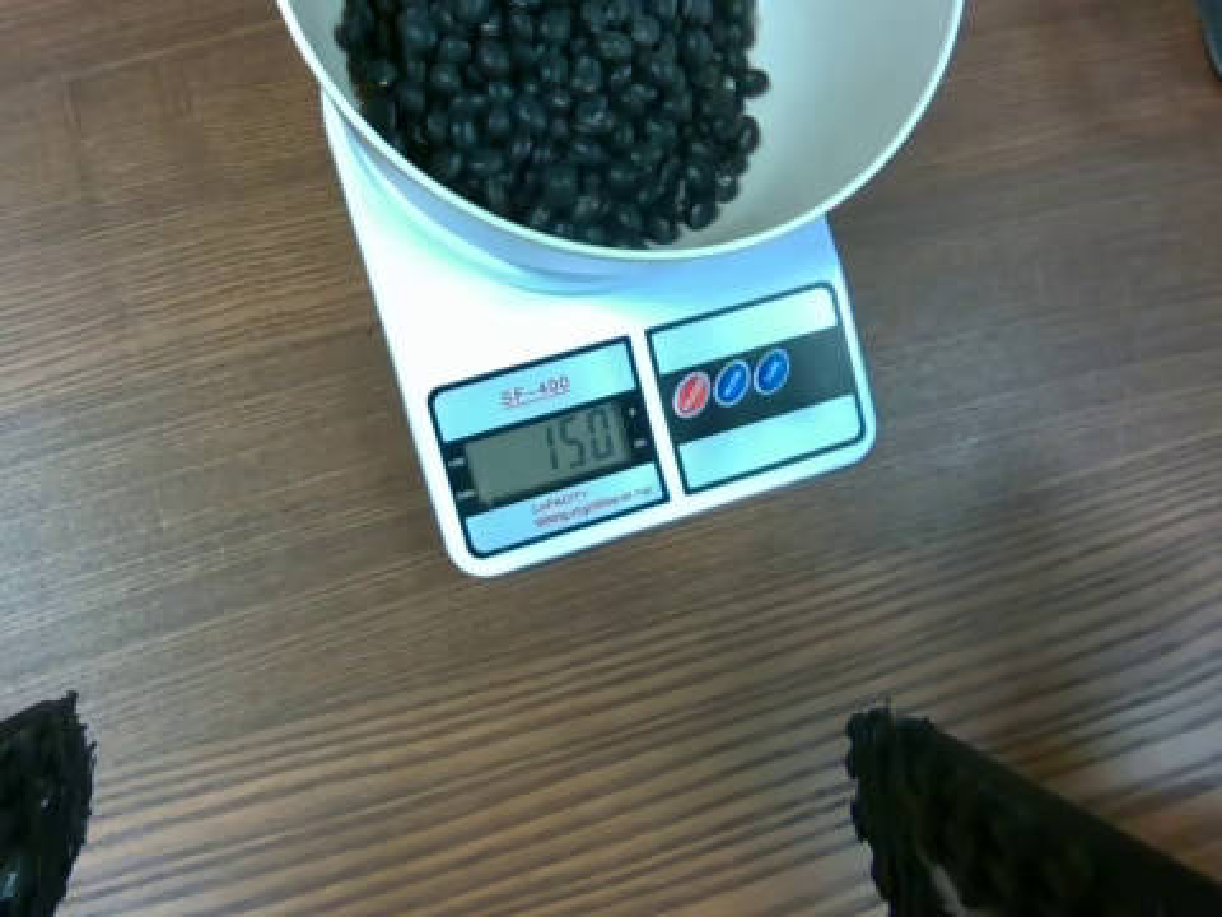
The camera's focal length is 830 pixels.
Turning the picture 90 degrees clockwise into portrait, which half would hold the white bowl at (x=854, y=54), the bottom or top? bottom
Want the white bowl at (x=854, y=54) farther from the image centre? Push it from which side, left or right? left
